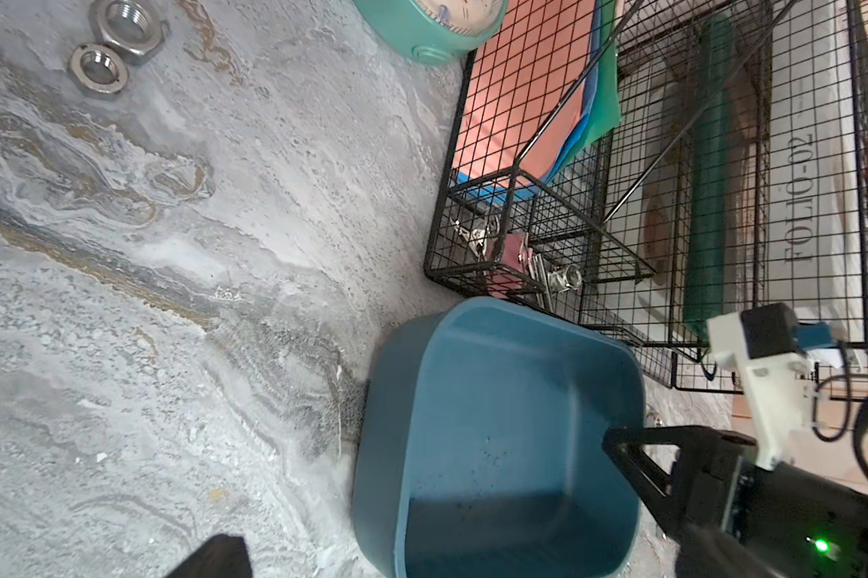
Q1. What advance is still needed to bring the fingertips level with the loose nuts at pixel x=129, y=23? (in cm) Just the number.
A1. 16.2

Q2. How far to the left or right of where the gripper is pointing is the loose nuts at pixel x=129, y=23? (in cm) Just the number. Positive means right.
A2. -14.4

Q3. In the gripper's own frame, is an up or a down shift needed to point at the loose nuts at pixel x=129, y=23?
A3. up

